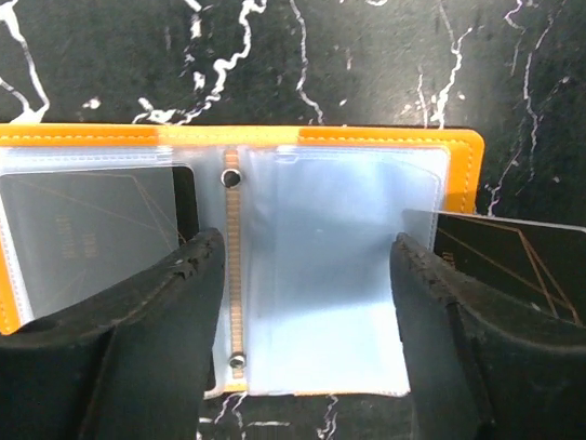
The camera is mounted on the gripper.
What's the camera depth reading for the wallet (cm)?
About 14.8 centimetres

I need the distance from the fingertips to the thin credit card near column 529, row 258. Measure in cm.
About 6.6 centimetres

